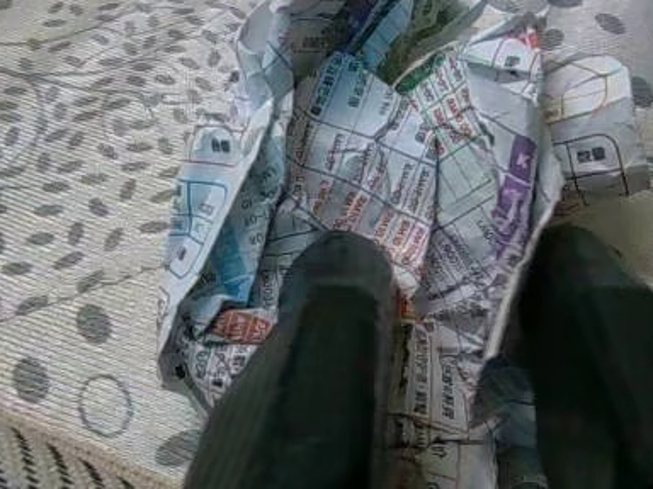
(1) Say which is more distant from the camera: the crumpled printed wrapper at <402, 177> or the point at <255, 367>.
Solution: The crumpled printed wrapper at <402, 177>, I'd say.
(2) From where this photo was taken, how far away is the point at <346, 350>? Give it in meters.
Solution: About 0.070 m from the camera.
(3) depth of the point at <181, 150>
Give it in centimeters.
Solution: Maybe 13.3 cm.
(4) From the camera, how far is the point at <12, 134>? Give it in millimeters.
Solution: It's about 138 mm away.
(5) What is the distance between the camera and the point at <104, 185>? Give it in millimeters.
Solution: I'd say 129 mm.
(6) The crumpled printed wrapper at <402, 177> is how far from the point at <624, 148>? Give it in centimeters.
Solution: Roughly 3.5 cm in a straight line.
